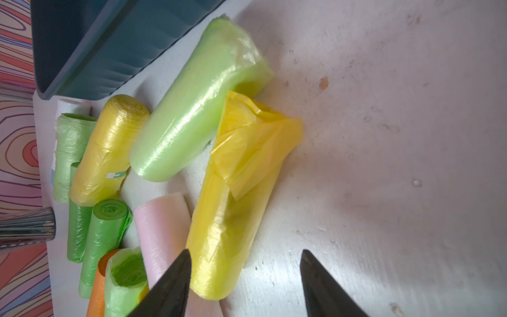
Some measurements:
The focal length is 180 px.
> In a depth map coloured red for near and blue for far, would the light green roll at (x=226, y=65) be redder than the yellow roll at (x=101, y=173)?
yes
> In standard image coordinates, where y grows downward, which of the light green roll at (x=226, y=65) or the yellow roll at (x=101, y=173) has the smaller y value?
the light green roll
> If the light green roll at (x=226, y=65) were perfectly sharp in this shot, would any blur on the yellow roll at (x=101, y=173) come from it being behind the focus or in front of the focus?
behind the focus
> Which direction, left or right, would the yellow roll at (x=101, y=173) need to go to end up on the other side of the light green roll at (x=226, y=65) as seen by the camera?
right
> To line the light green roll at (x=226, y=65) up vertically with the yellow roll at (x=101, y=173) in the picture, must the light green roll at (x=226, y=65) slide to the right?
no
